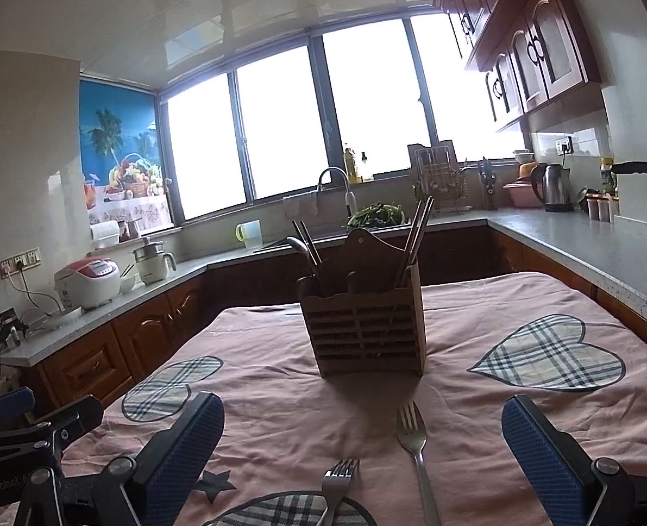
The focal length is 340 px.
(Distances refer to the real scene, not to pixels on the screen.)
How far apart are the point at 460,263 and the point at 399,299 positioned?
1.148 metres

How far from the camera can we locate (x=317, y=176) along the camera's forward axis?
7.427ft

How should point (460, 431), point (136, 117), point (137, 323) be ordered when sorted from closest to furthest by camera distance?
point (460, 431), point (137, 323), point (136, 117)

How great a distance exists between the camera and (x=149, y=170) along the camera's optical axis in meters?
2.262

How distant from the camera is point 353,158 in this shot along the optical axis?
6.523ft

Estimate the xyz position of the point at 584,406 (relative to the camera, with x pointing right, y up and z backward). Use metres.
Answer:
(0.249, -0.133, -0.226)

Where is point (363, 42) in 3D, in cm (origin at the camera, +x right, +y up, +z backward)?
(23.1, 156.1, -197.8)

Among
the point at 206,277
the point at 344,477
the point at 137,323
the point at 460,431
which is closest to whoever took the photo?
the point at 344,477

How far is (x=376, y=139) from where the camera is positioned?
6.907ft

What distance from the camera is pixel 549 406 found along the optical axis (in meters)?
0.253

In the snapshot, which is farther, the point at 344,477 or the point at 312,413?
the point at 312,413

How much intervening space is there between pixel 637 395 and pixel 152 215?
2660 millimetres

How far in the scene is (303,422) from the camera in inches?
13.49

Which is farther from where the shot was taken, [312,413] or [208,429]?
[312,413]

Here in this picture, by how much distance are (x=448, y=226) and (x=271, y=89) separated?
5.487 feet

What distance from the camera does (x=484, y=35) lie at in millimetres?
1168

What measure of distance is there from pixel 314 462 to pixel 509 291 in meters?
0.503

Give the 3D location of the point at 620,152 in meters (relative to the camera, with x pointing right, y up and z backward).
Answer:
(0.822, 0.350, -0.635)

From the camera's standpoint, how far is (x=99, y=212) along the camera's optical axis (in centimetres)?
176.5

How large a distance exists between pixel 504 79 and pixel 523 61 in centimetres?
31.0

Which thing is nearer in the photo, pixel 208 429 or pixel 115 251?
pixel 208 429

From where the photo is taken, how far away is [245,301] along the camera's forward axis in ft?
5.622

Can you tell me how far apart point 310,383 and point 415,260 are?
215 millimetres
